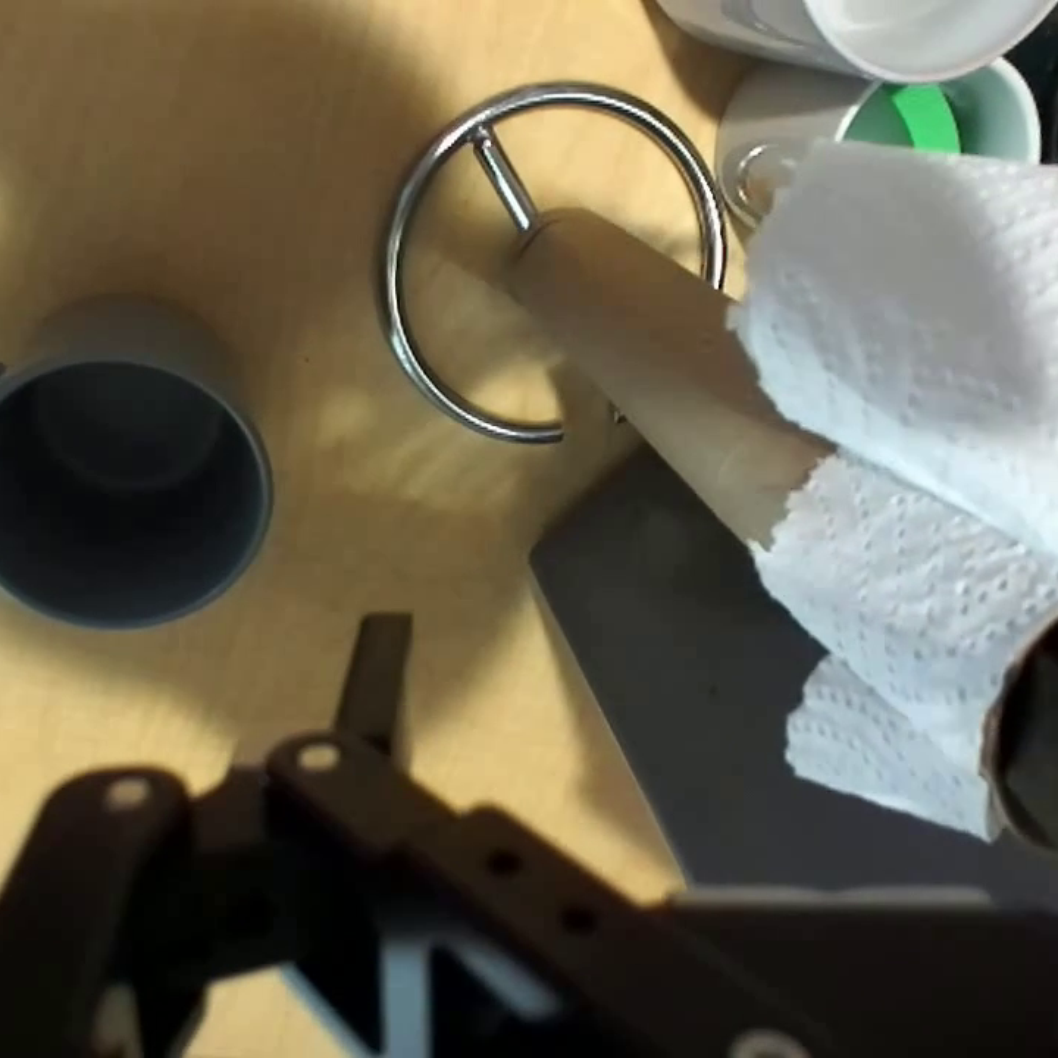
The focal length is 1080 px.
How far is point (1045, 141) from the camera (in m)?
0.363
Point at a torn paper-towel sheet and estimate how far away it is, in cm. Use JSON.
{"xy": [945, 266], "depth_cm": 15.4}
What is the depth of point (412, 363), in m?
0.406
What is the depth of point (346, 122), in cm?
37.3
